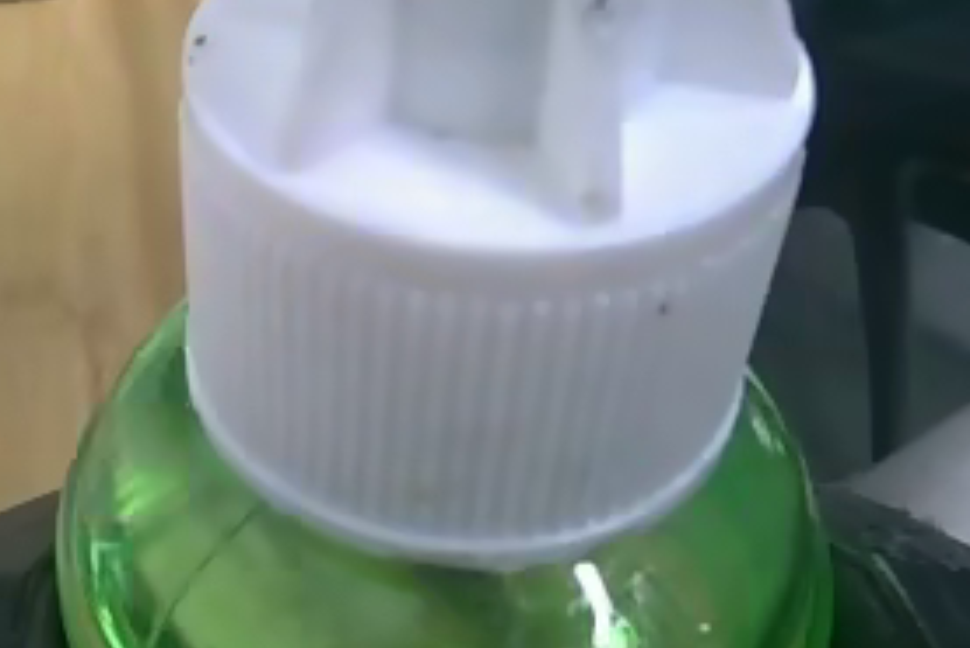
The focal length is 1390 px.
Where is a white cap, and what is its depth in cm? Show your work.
Pixel: (499, 89)
Edge pixels: (187, 64), (803, 64)
Size in pixels = 803 - 187 = 616 px
Physical size ≈ 2.6 cm
Depth = focal length × physical size / size in pixels = 1390 × 2.6 / 616 = 5.9 cm
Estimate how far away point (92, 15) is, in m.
0.358
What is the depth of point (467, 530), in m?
0.061
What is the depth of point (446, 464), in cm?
5.9
